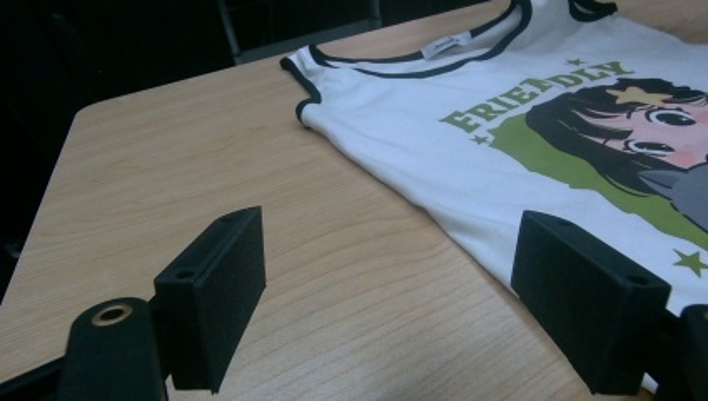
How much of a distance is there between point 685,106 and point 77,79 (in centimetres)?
143.3

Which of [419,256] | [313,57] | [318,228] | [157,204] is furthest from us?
[313,57]

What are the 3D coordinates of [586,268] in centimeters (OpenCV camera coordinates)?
(4.6, 1.3, 7.2)

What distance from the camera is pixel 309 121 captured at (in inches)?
10.64

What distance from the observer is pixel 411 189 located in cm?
19.7

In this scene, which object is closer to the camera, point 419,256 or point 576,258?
point 576,258

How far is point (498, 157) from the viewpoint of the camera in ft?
0.717

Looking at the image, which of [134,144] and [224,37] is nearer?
[134,144]

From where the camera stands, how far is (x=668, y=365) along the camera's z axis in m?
0.061

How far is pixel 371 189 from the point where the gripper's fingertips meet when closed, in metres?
0.101

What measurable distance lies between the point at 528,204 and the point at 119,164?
28.8 cm

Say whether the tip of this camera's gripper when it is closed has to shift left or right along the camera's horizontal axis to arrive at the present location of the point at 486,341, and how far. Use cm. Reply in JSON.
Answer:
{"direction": "right", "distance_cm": 3.9}

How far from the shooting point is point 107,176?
26.7 centimetres

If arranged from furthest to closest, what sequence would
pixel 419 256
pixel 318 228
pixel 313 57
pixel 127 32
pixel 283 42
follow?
pixel 283 42 > pixel 127 32 > pixel 313 57 > pixel 318 228 > pixel 419 256

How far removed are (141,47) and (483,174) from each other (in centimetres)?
187.7

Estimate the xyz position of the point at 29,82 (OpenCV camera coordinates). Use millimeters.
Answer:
(-867, -316, 961)

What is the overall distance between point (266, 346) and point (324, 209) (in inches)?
3.29

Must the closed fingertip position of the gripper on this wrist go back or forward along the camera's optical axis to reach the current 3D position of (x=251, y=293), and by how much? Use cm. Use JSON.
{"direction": "back", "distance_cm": 2.2}

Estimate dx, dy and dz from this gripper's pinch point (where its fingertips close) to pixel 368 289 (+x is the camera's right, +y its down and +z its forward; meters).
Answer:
(-0.003, 0.031, 0.044)

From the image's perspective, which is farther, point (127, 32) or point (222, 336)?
point (127, 32)

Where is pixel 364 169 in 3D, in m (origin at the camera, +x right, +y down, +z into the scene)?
(0.007, -0.020, 0.231)

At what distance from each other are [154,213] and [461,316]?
18.8 cm

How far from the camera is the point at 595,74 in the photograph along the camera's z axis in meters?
0.295

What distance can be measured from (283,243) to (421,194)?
0.252ft

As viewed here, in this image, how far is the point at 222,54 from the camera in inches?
67.33

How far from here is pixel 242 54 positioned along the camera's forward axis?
174.4cm

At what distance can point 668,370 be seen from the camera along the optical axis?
6.1cm
